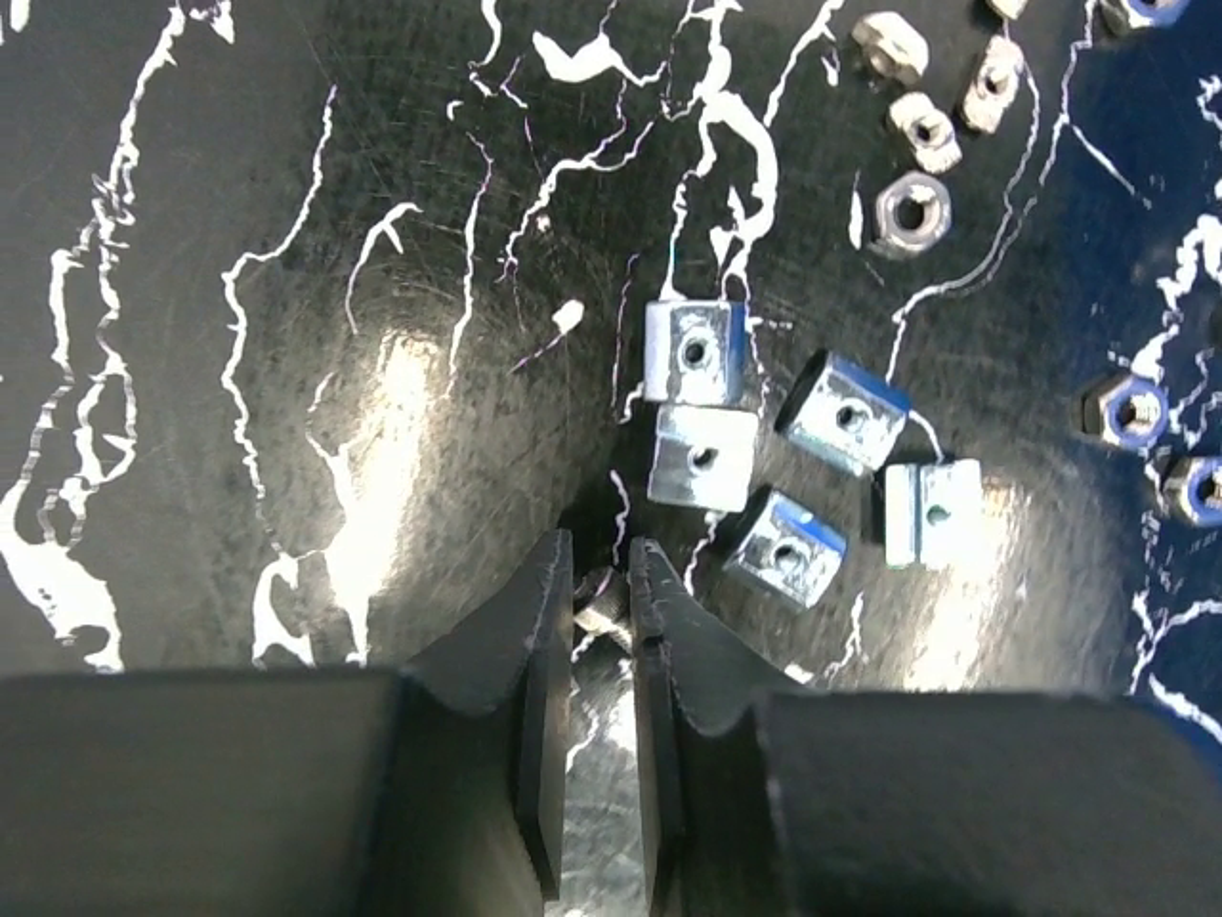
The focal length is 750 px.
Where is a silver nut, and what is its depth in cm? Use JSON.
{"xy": [913, 205], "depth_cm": 14.3}
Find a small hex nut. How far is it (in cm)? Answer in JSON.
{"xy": [1127, 411], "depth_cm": 15.1}
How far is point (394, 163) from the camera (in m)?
0.142
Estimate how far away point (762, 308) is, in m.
0.148
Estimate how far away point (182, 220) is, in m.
0.144
